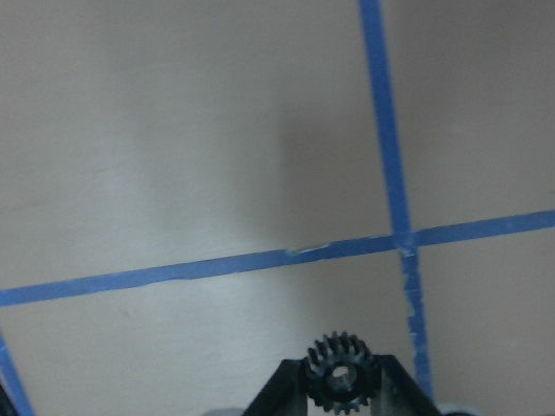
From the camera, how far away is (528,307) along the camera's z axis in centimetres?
27.0

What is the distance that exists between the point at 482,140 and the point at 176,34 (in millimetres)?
159

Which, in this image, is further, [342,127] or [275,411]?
[342,127]

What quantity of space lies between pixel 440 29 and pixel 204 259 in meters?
0.168

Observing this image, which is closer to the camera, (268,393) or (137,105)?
(268,393)

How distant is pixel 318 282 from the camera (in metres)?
0.270

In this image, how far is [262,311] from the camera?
277 millimetres

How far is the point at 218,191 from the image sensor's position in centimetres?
25.6

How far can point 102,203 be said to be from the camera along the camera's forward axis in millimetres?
261

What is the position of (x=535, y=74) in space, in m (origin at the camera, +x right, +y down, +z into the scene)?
(0.126, -0.065, 0.232)

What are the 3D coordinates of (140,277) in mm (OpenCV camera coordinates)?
(-76, 38, 273)

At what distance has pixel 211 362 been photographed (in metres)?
0.289

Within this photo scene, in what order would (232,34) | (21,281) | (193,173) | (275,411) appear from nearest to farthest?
1. (275,411)
2. (232,34)
3. (193,173)
4. (21,281)

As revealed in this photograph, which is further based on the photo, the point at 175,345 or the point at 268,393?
the point at 175,345

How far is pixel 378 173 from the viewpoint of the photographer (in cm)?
25.0

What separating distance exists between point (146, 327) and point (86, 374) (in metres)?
0.050

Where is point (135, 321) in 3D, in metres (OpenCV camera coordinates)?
(-0.081, 0.065, 0.282)

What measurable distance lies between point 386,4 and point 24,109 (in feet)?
0.603

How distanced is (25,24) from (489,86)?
0.737 ft

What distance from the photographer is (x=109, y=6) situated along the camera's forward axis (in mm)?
231

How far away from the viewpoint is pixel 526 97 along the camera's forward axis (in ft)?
0.772

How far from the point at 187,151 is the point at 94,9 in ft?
0.254

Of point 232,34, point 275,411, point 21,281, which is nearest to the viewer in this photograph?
point 275,411
